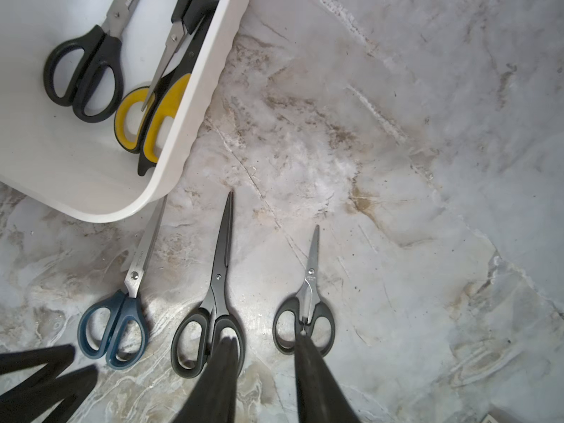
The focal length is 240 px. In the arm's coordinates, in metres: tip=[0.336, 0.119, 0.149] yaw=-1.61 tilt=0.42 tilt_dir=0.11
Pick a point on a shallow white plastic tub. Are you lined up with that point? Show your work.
Shallow white plastic tub: at (62, 150)
Spot straight below the gripper: (277, 261)
Gap right in the picture ≈ -0.209 m
Gap up in the picture ≈ 0.097 m
Picture right, in the arm's axes = (cos(yaw), sin(yaw)) = (cos(-1.61), sin(-1.61)) = (-0.039, -0.999)
Picture up, in the arm's axes = (-sin(yaw), cos(yaw)) = (0.999, -0.039)
Move = gap right × picture right + gap up × picture up = -0.209 × (-0.039, -0.999) + 0.097 × (0.999, -0.039) = (0.105, 0.205) m
New position = tip + move = (0.336, 0.119) + (0.105, 0.205) = (0.441, 0.324) m
Length of the move = √(0.105² + 0.205²) = 0.230 m
Lined up (within 0.02 m)? 0.230 ≥ 0.02, so no
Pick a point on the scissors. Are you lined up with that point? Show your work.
Scissors: at (211, 315)
Spot straight below the gripper: (277, 261)
Gap right in the picture ≈ -0.063 m
Gap up in the picture ≈ -0.051 m
Picture right, in the arm's axes = (cos(yaw), sin(yaw)) = (cos(-1.61), sin(-1.61)) = (-0.039, -0.999)
Picture up, in the arm's axes = (-sin(yaw), cos(yaw)) = (0.999, -0.039)
Move = gap right × picture right + gap up × picture up = -0.063 × (-0.039, -0.999) + (-0.051) × (0.999, -0.039) = (-0.048, 0.065) m
New position = tip + move = (0.336, 0.119) + (-0.048, 0.065) = (0.288, 0.184) m
Length of the move = √((-0.048)² + 0.065²) = 0.081 m
Lined up (within 0.02 m)? 0.081 ≥ 0.02, so no
